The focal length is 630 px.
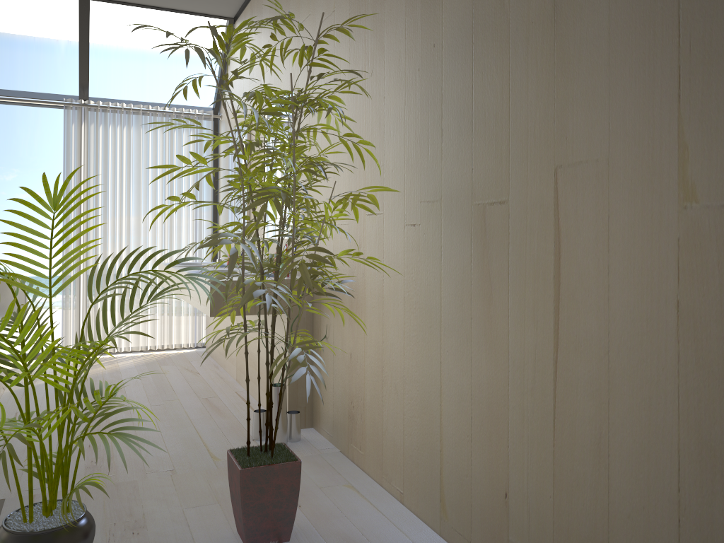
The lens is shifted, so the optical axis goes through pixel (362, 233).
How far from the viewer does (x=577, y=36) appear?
1.52 m

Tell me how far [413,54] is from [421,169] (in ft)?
1.41

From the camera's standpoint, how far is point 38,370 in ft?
5.89

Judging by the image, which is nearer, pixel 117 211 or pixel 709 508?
pixel 709 508

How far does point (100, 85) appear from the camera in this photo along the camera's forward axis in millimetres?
14701

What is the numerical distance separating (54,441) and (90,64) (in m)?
13.5

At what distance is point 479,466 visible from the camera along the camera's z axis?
1875 millimetres

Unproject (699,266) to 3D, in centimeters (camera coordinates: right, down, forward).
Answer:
(65, 6, 121)

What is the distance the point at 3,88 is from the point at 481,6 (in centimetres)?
1487

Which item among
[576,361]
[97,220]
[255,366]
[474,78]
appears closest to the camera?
[576,361]

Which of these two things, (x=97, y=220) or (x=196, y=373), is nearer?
(x=196, y=373)

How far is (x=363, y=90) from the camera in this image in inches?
88.8

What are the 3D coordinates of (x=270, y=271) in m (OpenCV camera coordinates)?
(-0.30, 0.12, 2.04)

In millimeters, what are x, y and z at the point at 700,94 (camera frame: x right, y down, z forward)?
(654, -270, 1209)

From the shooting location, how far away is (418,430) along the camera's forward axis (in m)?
2.22

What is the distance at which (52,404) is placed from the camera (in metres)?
3.67

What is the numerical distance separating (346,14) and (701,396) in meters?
2.24

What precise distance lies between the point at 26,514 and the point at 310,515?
0.92 metres

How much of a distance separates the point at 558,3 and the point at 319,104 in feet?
2.86

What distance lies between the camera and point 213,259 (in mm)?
5613

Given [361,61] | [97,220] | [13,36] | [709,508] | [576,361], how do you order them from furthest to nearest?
1. [13,36]
2. [97,220]
3. [361,61]
4. [576,361]
5. [709,508]

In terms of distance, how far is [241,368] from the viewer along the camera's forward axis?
4159 mm

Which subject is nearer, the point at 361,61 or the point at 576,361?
the point at 576,361
